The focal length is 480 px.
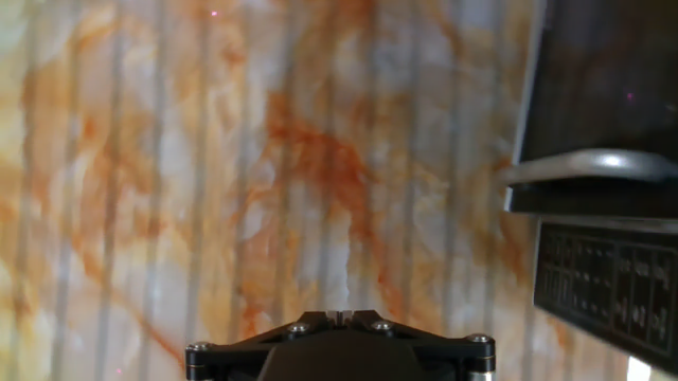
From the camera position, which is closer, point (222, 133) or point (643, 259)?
point (643, 259)

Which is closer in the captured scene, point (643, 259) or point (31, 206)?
point (643, 259)

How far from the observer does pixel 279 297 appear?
18.12 inches

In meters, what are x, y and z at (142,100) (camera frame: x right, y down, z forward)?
(-0.192, -0.093, 0.460)

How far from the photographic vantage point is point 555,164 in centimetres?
28.5

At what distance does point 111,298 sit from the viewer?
0.46 m

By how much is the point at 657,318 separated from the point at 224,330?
1.153 feet

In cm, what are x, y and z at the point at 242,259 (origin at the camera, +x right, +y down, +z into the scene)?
(-9.7, 6.0, 46.0)

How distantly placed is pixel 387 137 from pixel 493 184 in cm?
11.4

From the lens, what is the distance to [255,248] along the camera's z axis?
18.13 inches

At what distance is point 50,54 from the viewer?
458 mm

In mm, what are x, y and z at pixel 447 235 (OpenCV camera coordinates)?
(102, 37, 466)

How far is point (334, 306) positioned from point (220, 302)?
108 millimetres

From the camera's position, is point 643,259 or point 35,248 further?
point 35,248

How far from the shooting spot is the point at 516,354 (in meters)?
0.47

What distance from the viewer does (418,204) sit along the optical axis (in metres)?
0.47

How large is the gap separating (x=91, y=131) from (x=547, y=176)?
1.320 feet

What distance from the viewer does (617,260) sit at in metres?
0.32

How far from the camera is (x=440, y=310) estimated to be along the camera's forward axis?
18.29 inches

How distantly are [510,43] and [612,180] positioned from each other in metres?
0.23

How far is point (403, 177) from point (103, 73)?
0.30m
